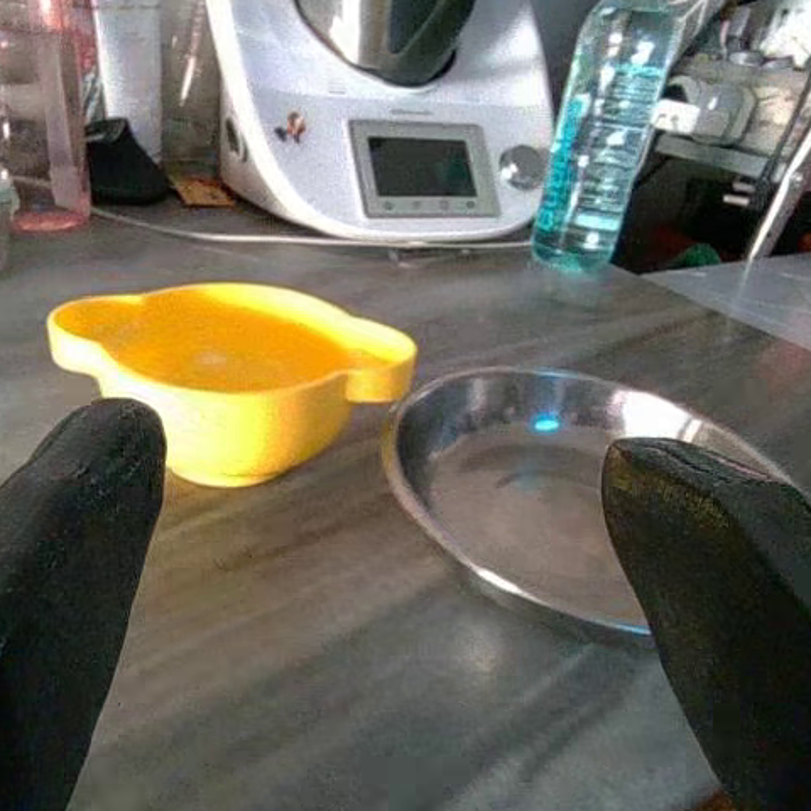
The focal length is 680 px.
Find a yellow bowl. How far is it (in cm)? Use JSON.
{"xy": [254, 370], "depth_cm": 30.5}
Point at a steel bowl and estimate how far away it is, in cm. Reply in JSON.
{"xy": [494, 451], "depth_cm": 30.5}
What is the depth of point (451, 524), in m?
0.26
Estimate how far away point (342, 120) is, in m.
0.54
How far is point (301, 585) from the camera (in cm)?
23.7
